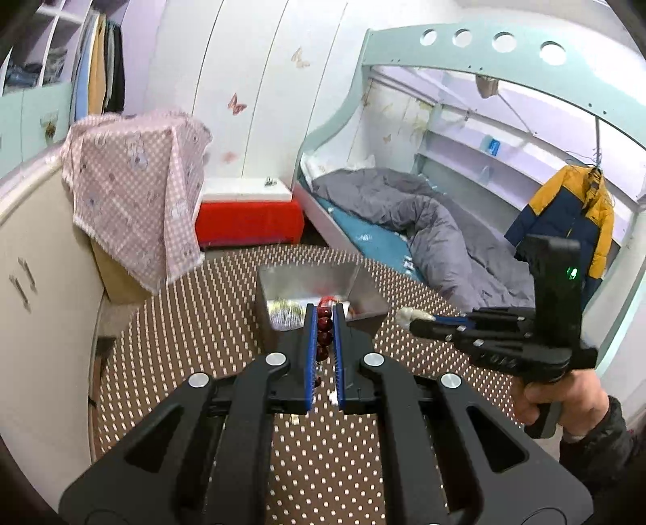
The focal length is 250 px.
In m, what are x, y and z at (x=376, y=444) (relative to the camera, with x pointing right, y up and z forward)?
(0.054, -0.201, 0.196)

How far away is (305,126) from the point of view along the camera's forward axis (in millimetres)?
1577

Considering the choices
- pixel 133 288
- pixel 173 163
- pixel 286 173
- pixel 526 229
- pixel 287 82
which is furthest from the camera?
pixel 286 173

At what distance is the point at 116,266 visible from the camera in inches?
31.87

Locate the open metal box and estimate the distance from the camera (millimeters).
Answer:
(283,282), 317 millimeters

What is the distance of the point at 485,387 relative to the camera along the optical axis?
271 millimetres

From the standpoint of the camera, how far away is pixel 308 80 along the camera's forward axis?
1.38 metres

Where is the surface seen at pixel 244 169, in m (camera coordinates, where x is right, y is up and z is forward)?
(-0.542, 0.552, 1.579)

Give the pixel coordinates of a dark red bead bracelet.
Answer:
(323, 335)

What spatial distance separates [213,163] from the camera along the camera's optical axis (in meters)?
1.46

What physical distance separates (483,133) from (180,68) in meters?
2.17

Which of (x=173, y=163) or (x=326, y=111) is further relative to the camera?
(x=326, y=111)

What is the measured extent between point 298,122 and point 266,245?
0.86 meters

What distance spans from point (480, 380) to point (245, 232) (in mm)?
1407

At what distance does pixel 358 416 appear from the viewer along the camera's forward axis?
22.3 cm

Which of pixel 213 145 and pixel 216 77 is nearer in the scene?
pixel 216 77

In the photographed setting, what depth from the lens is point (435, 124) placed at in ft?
6.26

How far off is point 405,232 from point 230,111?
1.29 m

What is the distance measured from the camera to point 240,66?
1149 mm
